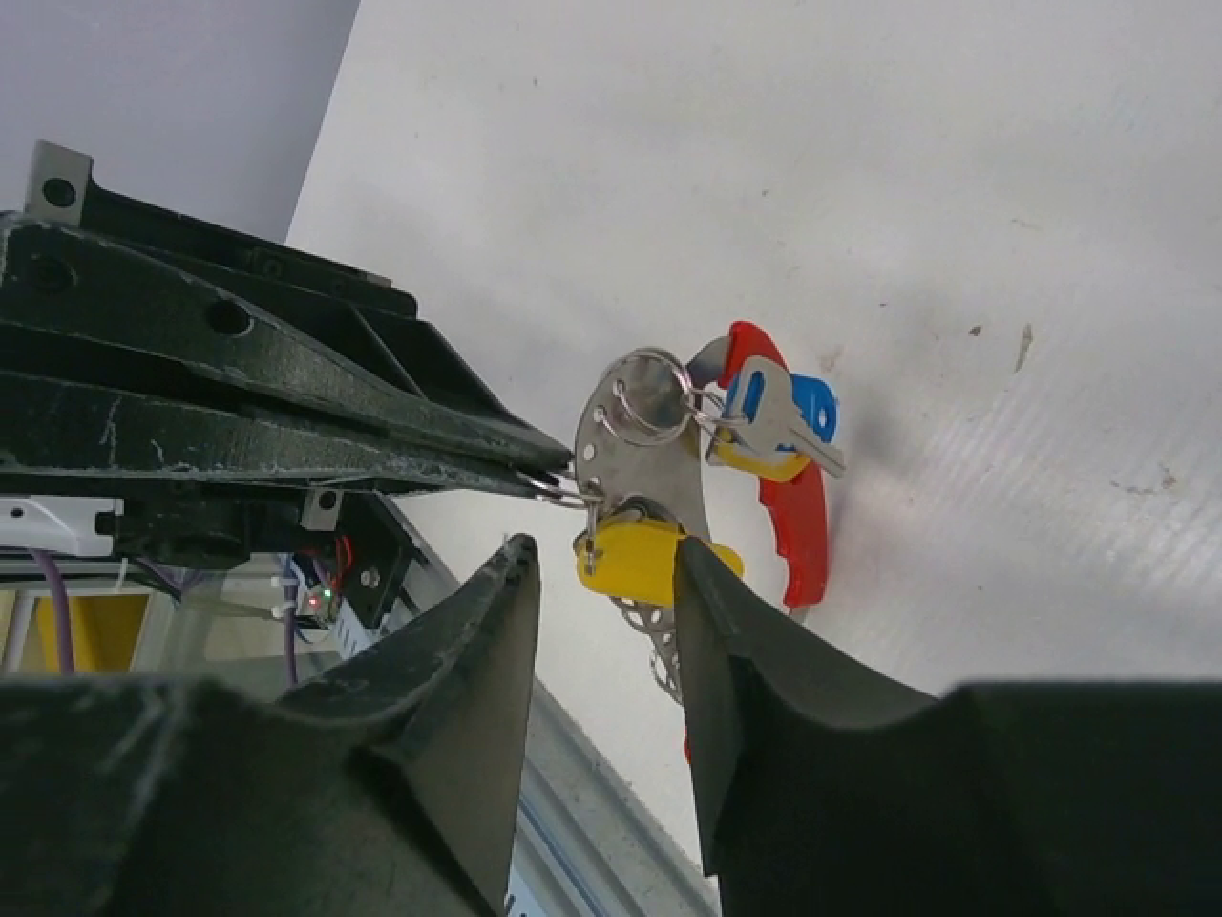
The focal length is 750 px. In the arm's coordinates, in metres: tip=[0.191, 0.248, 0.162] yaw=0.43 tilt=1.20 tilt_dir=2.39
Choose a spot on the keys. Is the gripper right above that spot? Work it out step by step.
Keys: pixel (640, 449)
Where the gripper would land: (907, 566)
Error right in the image ≈ -0.014 m
Error up in the image ≈ 0.026 m
Image right, in the arm's axes = (cos(yaw), sin(yaw)) = (cos(0.43), sin(0.43)) = (0.909, 0.417)
Image up, in the arm's axes = (-sin(yaw), cos(yaw)) = (-0.417, 0.909)
Move = error right · image right + error up · image up = -0.014 · (0.909, 0.417) + 0.026 · (-0.417, 0.909) = (-0.024, 0.018) m
New position = tip + move = (0.191, 0.248) + (-0.024, 0.018) = (0.167, 0.266) m
Length of the move = √((-0.024)² + 0.018²) = 0.030 m
Lined up (within 0.02 m)? 0.030 ≥ 0.02, so no
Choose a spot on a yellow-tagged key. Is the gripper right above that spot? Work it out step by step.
Yellow-tagged key: pixel (640, 558)
Where the gripper would land: (907, 566)
Error right in the image ≈ -0.014 m
Error up in the image ≈ 0.000 m
Image right, in the arm's axes = (cos(yaw), sin(yaw)) = (cos(0.43), sin(0.43)) = (0.909, 0.417)
Image up, in the arm's axes = (-sin(yaw), cos(yaw)) = (-0.417, 0.909)
Move = error right · image right + error up · image up = -0.014 · (0.909, 0.417) + 0.000 · (-0.417, 0.909) = (-0.013, -0.006) m
New position = tip + move = (0.191, 0.248) + (-0.013, -0.006) = (0.178, 0.242) m
Length of the move = √((-0.013)² + (-0.006)²) = 0.014 m
Lined up (within 0.02 m)? 0.014 < 0.02, so yes
